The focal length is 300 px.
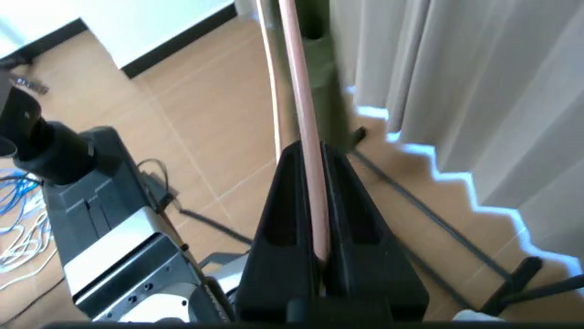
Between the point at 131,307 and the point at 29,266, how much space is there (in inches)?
52.33

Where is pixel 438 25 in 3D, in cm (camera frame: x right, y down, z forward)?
(35.9, -33.0, 71.0)

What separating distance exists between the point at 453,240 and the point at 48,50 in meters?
2.748

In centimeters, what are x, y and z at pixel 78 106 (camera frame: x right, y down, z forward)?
(-126.3, -34.0, 178.9)

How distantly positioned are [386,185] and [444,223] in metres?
0.235

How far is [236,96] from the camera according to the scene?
5.105 feet

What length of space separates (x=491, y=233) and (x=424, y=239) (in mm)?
216

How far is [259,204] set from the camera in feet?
4.097

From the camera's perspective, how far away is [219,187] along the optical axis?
133.4 cm

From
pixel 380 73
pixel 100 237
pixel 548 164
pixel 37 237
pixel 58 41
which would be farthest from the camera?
pixel 58 41

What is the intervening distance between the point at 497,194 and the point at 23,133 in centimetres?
122.7

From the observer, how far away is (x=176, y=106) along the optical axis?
63.82 inches

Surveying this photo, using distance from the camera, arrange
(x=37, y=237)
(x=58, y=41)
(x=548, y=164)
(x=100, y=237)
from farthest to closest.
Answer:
(x=58, y=41) → (x=37, y=237) → (x=548, y=164) → (x=100, y=237)

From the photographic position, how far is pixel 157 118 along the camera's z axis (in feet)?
5.286

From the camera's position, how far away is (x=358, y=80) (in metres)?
1.110

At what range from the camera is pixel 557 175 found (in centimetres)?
77.2

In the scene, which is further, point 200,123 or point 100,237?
point 200,123

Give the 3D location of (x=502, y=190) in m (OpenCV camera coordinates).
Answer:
(0.706, 0.091, 0.976)

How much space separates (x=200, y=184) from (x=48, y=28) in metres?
1.691

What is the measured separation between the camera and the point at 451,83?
2.789ft

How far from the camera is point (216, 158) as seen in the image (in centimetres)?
141.0

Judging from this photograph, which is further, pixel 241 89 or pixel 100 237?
pixel 241 89
